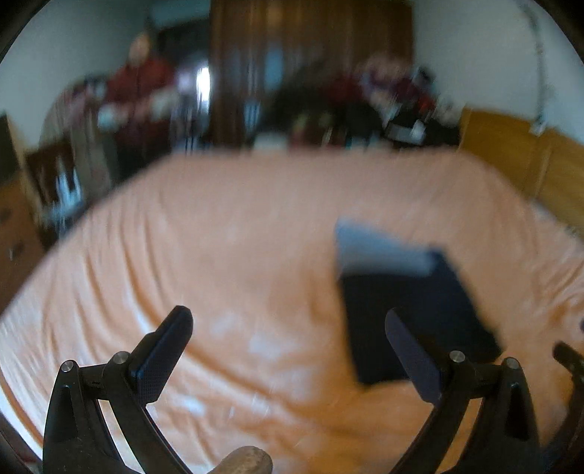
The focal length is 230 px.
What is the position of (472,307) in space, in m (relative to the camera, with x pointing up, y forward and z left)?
(-0.132, 0.332, -0.349)

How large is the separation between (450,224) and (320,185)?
49.7 centimetres

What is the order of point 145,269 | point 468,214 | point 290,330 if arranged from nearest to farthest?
1. point 290,330
2. point 145,269
3. point 468,214

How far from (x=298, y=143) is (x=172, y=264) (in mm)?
1488

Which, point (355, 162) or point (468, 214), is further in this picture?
point (355, 162)

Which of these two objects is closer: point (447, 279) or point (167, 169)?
point (447, 279)

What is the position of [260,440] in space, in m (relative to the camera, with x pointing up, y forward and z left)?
(-0.239, 0.191, 0.037)

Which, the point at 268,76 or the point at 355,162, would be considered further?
the point at 268,76

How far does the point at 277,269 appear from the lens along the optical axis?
1.538ft

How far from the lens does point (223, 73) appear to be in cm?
172.4

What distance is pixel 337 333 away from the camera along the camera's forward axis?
1.095 ft

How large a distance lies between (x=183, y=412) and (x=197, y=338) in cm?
12.5

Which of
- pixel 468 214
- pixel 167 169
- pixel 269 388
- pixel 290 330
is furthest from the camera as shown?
pixel 167 169

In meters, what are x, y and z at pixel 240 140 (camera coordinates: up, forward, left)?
(0.936, 2.054, 0.494)

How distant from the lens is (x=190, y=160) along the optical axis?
1202 millimetres

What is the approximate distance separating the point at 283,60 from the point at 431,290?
221.3cm

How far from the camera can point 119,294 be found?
371 mm

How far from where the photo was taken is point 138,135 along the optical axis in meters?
1.09

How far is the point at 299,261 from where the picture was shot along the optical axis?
494 millimetres

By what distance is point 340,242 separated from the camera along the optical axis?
53.3cm

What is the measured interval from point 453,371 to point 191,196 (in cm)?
84.5

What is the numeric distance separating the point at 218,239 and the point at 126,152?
3.973ft

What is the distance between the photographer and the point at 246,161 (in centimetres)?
114.8
